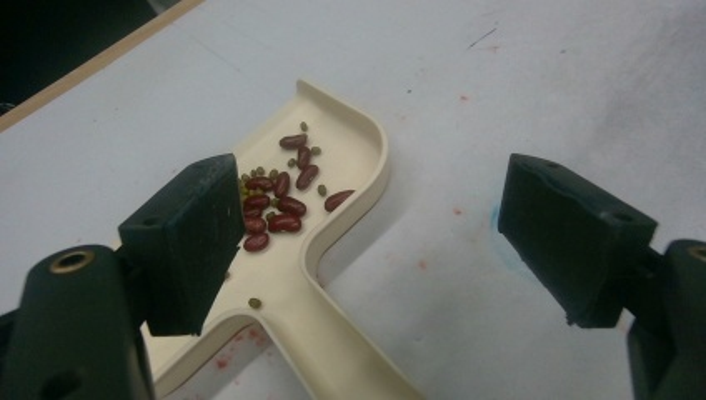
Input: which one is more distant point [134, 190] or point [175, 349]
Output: point [134, 190]
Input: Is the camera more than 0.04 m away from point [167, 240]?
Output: Yes.
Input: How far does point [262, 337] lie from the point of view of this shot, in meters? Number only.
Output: 0.152
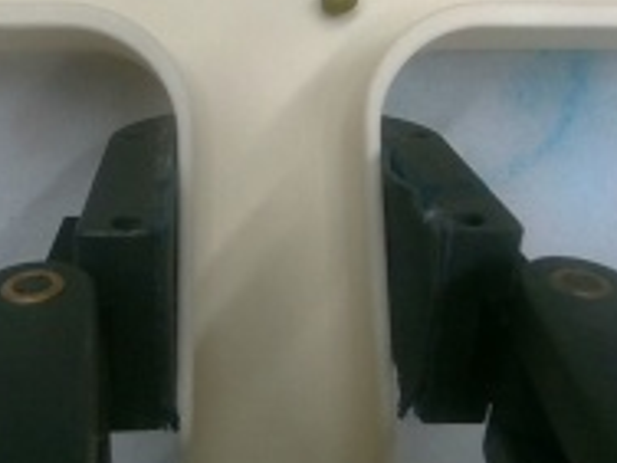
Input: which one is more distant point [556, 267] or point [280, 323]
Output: point [280, 323]
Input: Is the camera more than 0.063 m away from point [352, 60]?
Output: Yes.
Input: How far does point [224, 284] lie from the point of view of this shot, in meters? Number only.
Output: 0.099
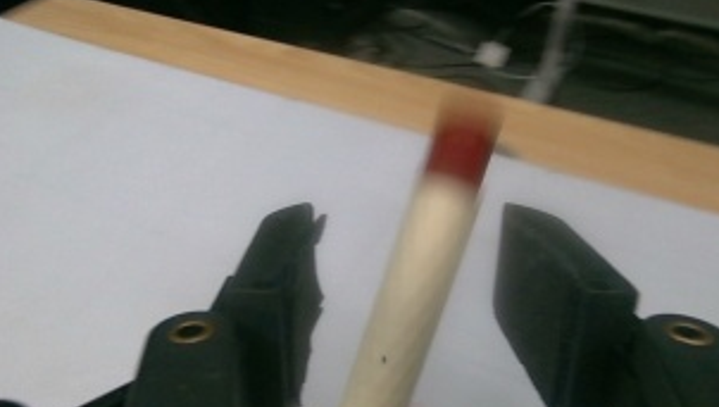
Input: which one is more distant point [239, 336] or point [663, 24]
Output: point [663, 24]
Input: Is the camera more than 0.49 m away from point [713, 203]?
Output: No.
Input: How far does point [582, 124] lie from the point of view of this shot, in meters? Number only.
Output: 0.396
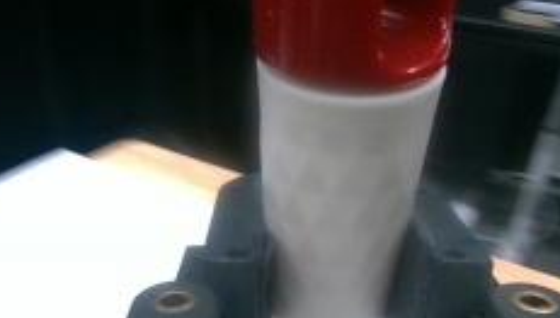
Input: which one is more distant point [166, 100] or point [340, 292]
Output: point [166, 100]
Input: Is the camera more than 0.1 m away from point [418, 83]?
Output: No.
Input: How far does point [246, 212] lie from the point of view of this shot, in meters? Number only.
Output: 0.091
